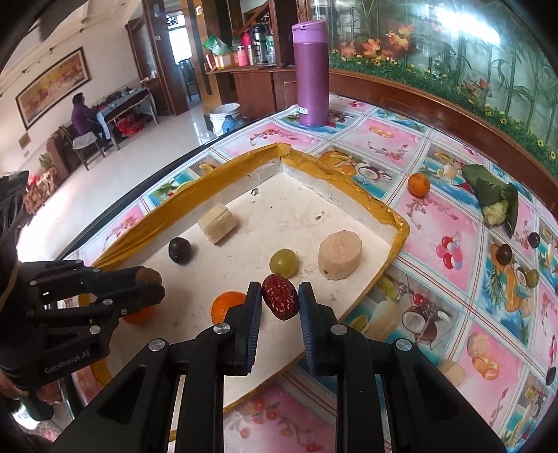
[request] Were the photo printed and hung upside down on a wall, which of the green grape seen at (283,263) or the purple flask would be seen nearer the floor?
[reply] the purple flask
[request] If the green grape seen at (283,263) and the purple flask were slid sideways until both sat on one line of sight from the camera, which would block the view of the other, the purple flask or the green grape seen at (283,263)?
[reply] the green grape
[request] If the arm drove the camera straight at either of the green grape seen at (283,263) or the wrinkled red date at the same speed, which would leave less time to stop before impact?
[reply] the wrinkled red date
